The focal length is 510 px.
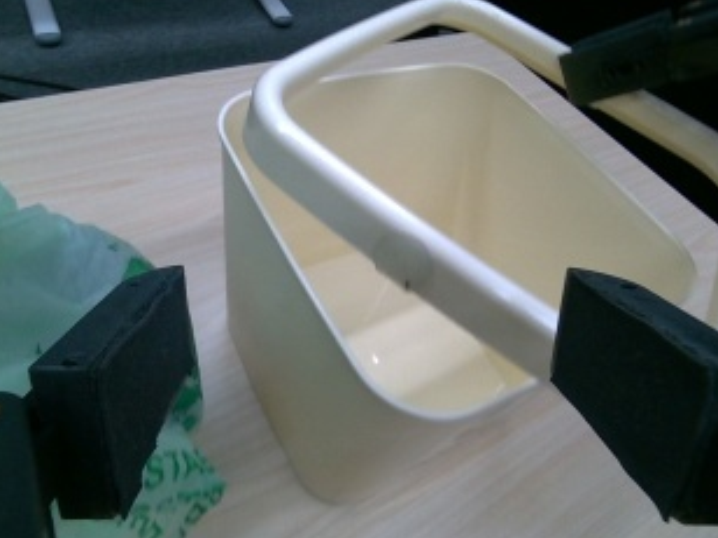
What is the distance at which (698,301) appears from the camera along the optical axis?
1.363 feet

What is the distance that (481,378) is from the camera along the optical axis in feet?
1.058

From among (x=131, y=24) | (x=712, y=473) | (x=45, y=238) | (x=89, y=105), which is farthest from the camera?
(x=131, y=24)

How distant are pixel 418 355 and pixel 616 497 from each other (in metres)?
0.137

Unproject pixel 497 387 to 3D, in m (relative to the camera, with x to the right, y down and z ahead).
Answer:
(0.086, 0.074, 0.320)

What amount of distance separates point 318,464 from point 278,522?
0.159ft

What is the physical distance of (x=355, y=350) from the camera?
12.33 inches

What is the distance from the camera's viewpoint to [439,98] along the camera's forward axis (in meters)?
0.275

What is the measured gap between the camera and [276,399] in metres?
0.245

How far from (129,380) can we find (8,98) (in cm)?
154.6

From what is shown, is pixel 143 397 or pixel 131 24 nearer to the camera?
pixel 143 397

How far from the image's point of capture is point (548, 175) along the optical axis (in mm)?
256

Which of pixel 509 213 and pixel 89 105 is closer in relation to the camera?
pixel 509 213

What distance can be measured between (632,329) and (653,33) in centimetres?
17.1

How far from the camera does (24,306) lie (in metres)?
0.163

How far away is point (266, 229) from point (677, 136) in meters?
0.172

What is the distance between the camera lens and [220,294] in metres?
0.318

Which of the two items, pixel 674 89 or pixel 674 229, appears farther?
pixel 674 89

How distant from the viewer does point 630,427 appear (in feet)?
0.258

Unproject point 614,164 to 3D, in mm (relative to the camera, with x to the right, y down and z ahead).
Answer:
(249, -103, 511)

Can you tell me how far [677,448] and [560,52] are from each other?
0.208 m

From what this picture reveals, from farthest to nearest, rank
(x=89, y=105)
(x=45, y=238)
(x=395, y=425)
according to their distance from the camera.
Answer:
(x=89, y=105), (x=45, y=238), (x=395, y=425)

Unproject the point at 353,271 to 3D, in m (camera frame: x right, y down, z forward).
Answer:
(-0.005, 0.002, 0.348)
